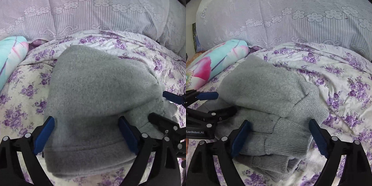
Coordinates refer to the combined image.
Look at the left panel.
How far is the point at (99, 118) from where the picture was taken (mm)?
Somewhere near 99 mm.
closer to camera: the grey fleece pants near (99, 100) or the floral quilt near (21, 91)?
That would be the grey fleece pants.
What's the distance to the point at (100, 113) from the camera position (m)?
Its depth is about 0.100 m.
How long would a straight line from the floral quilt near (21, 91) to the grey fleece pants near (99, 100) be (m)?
My estimate is 0.225 m.
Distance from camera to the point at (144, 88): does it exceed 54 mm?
yes
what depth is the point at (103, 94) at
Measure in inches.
It's 4.2 in away.
